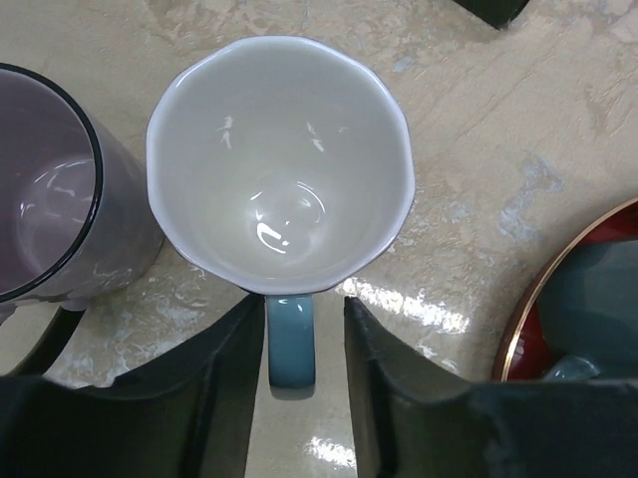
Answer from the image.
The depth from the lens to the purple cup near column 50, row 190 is 219 mm.
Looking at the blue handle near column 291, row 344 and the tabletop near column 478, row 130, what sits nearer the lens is the blue handle.
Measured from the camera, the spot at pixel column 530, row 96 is 252 mm away.
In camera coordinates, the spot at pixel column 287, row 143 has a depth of 138 mm.
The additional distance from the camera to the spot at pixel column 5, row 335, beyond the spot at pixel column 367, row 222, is 82 mm.
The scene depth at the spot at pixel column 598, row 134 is 252 mm.
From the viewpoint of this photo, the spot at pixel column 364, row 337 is 102 mm away.
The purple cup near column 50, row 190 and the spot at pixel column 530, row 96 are 301 mm apart.
